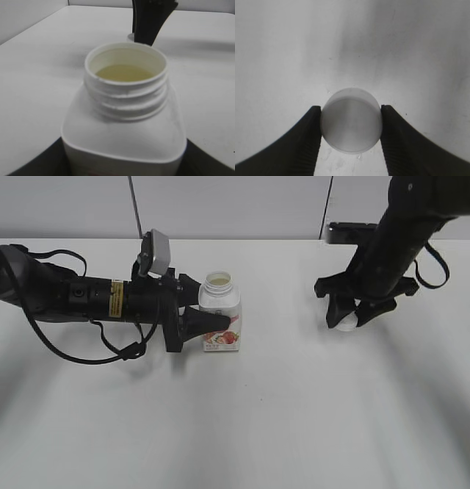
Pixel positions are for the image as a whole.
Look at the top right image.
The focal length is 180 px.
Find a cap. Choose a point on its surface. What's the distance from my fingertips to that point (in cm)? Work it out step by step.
Where the fingertips would meet: at (351, 119), depth ≈ 12.1 cm
Cap: at (351, 120), depth ≈ 10.0 cm
Forward = object depth − fingertip depth = 10.0 − 12.1 = -2.1 cm
Right of the fingertips ≈ 0.0 cm
Down from the fingertips ≈ -0.4 cm
Distance = √(forward² + right² + down²) = √((-2.1)² + 0.0² + (-0.4)²) = 2.1 cm
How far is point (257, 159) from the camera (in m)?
0.065
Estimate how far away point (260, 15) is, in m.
0.153
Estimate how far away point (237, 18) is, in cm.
15.6
